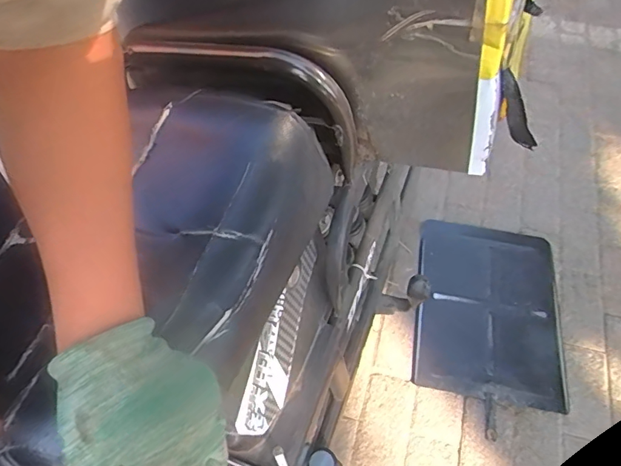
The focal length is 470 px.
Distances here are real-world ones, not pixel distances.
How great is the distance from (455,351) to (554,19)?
118.6 centimetres

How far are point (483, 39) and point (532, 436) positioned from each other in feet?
2.670

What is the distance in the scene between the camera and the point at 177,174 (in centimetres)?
44.0

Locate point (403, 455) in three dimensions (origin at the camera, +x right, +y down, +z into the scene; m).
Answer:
(0.182, 0.434, 0.909)

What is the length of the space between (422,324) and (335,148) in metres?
0.643

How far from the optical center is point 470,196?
4.071ft

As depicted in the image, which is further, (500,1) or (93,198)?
(500,1)

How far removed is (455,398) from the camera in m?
0.945

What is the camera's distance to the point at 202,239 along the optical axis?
0.399 meters

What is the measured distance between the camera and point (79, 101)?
0.288 meters

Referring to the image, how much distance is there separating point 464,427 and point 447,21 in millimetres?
794

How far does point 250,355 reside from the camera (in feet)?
1.590

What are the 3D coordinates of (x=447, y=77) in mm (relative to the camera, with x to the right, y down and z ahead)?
(129, -146, 437)

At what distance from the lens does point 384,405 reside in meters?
0.960

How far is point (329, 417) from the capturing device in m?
0.684

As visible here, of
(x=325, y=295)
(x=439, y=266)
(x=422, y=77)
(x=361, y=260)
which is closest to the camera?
(x=422, y=77)

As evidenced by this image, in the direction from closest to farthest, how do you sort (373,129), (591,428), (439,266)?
(373,129) < (591,428) < (439,266)

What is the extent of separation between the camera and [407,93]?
0.470m

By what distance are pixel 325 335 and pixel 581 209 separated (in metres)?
0.897

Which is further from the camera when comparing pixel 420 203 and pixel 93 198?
pixel 420 203

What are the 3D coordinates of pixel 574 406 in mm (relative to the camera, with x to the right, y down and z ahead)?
(531, 348, 936)

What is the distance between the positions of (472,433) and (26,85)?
934 millimetres

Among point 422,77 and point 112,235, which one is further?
point 422,77
